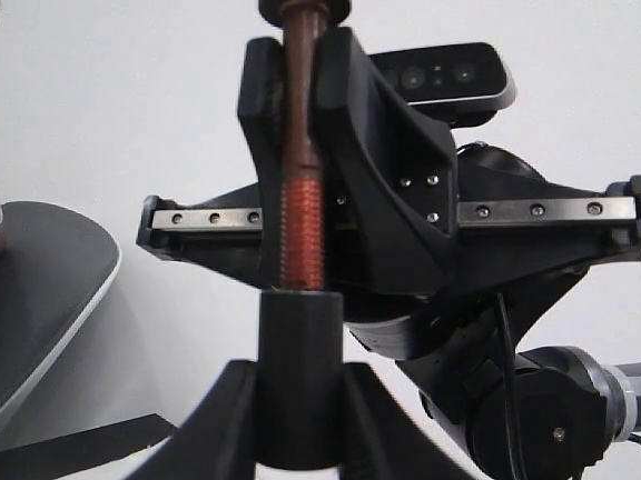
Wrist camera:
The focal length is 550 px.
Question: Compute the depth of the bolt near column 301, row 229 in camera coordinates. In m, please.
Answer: Close to 0.112 metres.

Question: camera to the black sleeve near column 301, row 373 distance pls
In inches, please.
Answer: The depth is 4.1 inches.

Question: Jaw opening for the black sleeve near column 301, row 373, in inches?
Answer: Something like 0.7 inches.

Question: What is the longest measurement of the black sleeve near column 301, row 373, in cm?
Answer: I make the black sleeve near column 301, row 373 about 3.3 centimetres.

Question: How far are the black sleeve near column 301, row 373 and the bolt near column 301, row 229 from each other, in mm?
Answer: approx 29 millimetres

